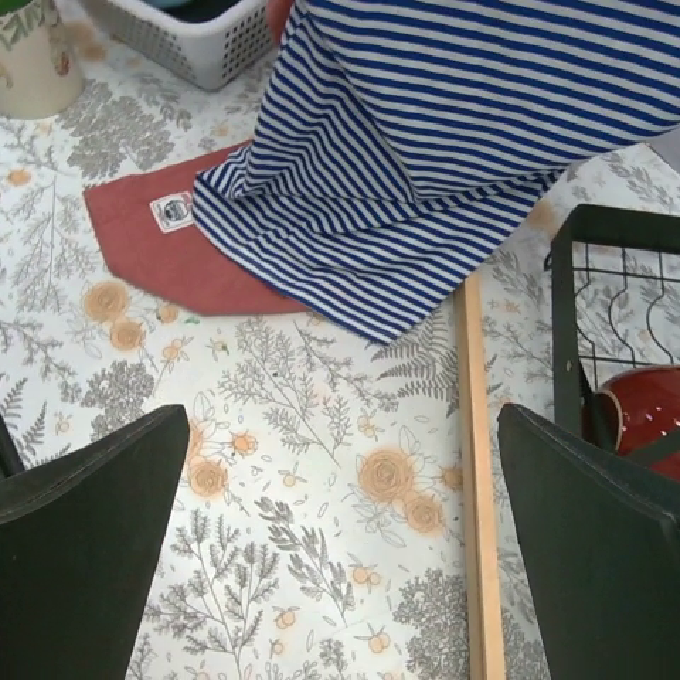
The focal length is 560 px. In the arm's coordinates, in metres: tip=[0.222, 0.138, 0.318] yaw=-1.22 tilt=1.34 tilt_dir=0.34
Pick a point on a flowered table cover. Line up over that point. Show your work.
Flowered table cover: at (312, 565)
Where the gripper would land: (315, 552)
Gap right in the image ≈ -0.002 m
Gap up in the image ≈ -0.010 m
Image right, in the arm's axes = (cos(yaw), sin(yaw)) = (cos(-1.22), sin(-1.22)) = (0.344, -0.939)
Image up, in the arm's axes = (-sin(yaw), cos(yaw)) = (0.939, 0.344)
Move = gap right · image right + gap up · image up = -0.002 · (0.344, -0.939) + (-0.010) · (0.939, 0.344) = (-0.010, -0.002) m
Goal = tip + move = (0.222, 0.138) + (-0.010, -0.002) = (0.212, 0.136) m
Length of the move = √((-0.010)² + (-0.002)²) = 0.010 m
Lined up before moving (within 0.02 m)? 0.010 < 0.02, so yes
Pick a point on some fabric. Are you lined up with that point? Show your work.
Fabric: at (420, 121)
Where the gripper would land: (315, 552)
Gap right in the image ≈ 0.058 m
Gap up in the image ≈ 0.259 m
Image right, in the arm's axes = (cos(yaw), sin(yaw)) = (cos(-1.22), sin(-1.22)) = (0.344, -0.939)
Image up, in the arm's axes = (-sin(yaw), cos(yaw)) = (0.939, 0.344)
Move = gap right · image right + gap up · image up = 0.058 · (0.344, -0.939) + 0.259 · (0.939, 0.344) = (0.263, 0.035) m
Goal = tip + move = (0.222, 0.138) + (0.263, 0.035) = (0.485, 0.173) m
Length of the move = √(0.263² + 0.035²) = 0.265 m
Lined up (within 0.02 m)? 0.265 ≥ 0.02, so no
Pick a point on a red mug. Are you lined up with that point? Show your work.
Red mug: at (646, 403)
Where the gripper would land: (315, 552)
Gap right in the image ≈ 0.226 m
Gap up in the image ≈ 0.090 m
Image right, in the arm's axes = (cos(yaw), sin(yaw)) = (cos(-1.22), sin(-1.22)) = (0.344, -0.939)
Image up, in the arm's axes = (-sin(yaw), cos(yaw)) = (0.939, 0.344)
Move = gap right · image right + gap up · image up = 0.226 · (0.344, -0.939) + 0.090 · (0.939, 0.344) = (0.162, -0.181) m
Goal = tip + move = (0.222, 0.138) + (0.162, -0.181) = (0.384, -0.043) m
Length of the move = √(0.162² + (-0.181)²) = 0.243 m
Lined up (within 0.02 m)? 0.243 ≥ 0.02, so no
